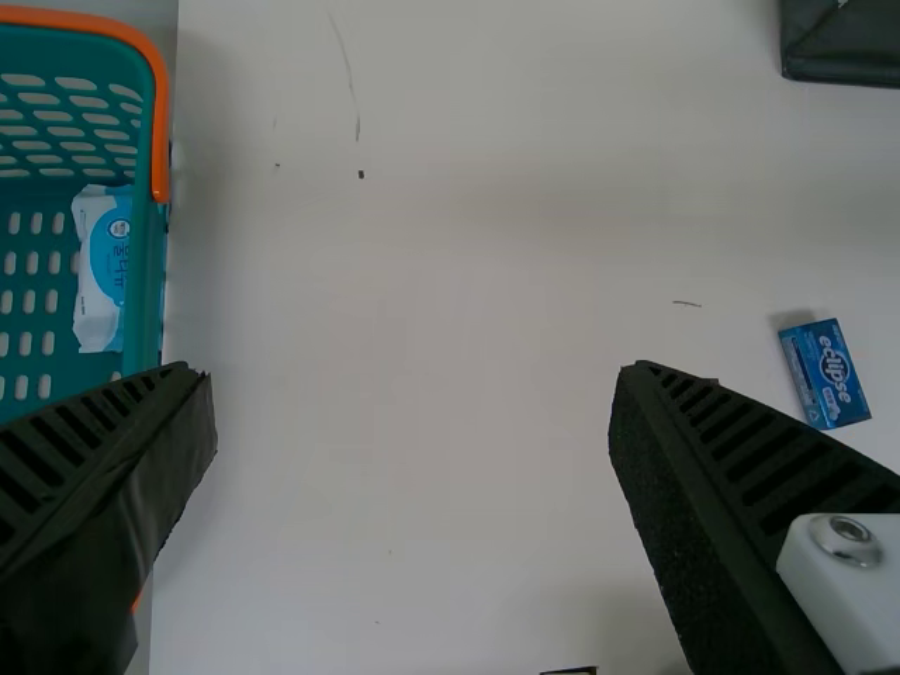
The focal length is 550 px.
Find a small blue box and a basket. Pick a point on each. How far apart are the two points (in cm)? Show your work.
Small blue box: at (817, 352), depth ≈ 39.0 cm
Basket: at (82, 78), depth ≈ 36.9 cm
Difference in the image plane ≈ 54.7 cm
Depth difference = 39.0 − 36.9 = 2.1 cm
Total distance = √(difference in the image plane² + depth difference²) = √(54.7² + 2.1²) = 54.7 cm
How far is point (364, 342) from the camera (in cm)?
36.9
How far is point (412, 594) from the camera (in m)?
0.343
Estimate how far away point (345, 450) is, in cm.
35.4
